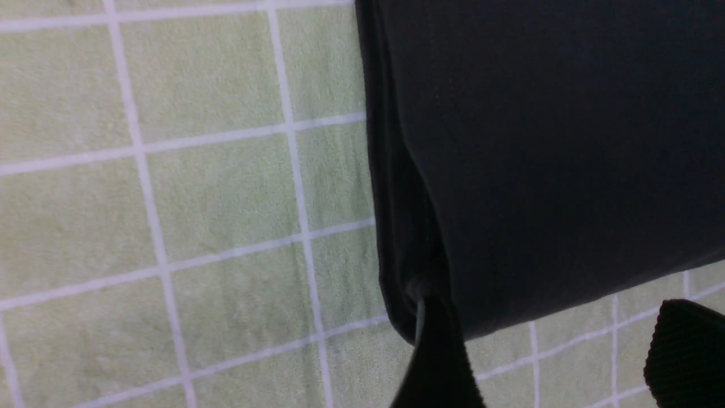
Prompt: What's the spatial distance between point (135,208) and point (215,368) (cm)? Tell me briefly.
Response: The distance from point (135,208) to point (215,368) is 5.8 cm.

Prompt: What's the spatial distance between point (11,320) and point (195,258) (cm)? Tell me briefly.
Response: The distance from point (11,320) to point (195,258) is 5.1 cm.

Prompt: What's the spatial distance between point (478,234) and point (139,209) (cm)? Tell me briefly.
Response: The distance from point (478,234) to point (139,209) is 10.6 cm.

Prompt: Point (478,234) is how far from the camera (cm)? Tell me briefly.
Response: Point (478,234) appears at a camera distance of 17.0 cm.

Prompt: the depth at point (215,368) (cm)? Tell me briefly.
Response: The camera is separated from point (215,368) by 16.8 cm.

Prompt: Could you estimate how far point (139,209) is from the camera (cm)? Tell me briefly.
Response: In camera coordinates, point (139,209) has a depth of 15.0 cm.

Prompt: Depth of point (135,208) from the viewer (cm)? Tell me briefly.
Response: The distance between the lens and point (135,208) is 15.0 cm.

